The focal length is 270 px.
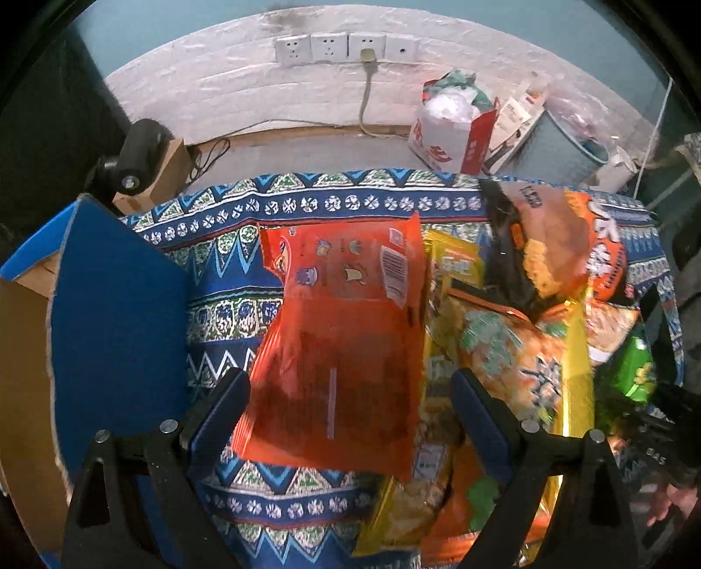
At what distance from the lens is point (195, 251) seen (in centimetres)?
18.0

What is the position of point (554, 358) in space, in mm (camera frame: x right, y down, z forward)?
(97, 30, 98)

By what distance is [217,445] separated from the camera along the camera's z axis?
0.074 meters

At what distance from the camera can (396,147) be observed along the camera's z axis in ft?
2.250

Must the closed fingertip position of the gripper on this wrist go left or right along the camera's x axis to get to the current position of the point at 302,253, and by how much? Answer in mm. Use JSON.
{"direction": "left", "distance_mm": 24}

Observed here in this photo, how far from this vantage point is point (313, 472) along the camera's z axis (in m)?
0.138

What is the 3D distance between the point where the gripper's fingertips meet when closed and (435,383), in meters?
0.050

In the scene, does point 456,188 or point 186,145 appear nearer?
point 456,188

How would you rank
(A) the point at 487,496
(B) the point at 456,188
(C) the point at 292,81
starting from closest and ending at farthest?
(A) the point at 487,496
(B) the point at 456,188
(C) the point at 292,81

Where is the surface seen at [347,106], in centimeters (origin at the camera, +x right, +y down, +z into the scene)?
(-0.4, -51.6, 60.5)

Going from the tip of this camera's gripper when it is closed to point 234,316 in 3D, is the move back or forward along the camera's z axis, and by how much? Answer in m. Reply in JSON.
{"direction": "forward", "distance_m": 0.028}

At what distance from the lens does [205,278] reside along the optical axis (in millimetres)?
171

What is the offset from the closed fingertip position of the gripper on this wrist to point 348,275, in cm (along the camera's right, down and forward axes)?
(0.0, -4.4, 0.1)

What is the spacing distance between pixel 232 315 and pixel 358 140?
710mm

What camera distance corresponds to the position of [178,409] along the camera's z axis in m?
0.136

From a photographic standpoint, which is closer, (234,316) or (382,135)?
(234,316)

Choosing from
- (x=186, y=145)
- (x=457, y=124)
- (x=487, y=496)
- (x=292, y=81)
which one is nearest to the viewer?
(x=487, y=496)

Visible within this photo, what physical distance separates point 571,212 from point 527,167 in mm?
672

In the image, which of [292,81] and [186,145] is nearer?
[292,81]

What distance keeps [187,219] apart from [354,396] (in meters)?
0.184

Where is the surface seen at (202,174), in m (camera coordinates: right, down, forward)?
(-0.440, -0.362, 0.661)

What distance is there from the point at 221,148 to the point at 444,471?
35.83 inches

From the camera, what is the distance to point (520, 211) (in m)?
0.148

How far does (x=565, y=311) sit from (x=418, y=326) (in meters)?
0.098

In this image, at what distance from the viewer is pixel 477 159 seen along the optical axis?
540 millimetres

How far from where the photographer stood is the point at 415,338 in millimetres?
137

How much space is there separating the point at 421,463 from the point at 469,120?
570 mm
